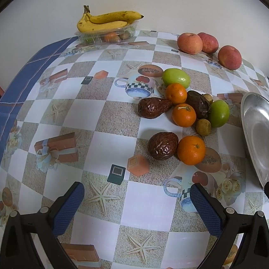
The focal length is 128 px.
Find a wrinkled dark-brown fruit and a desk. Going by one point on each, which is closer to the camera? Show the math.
Wrinkled dark-brown fruit: pixel (163, 146), depth ≈ 14.5 cm
Desk: pixel (101, 116), depth ≈ 19.2 cm
Comparison: 14.5 < 19.2
Closer: wrinkled dark-brown fruit
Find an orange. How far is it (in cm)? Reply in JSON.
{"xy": [191, 150], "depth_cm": 13.9}
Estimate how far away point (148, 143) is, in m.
0.16
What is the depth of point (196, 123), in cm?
18.3
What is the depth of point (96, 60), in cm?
24.5
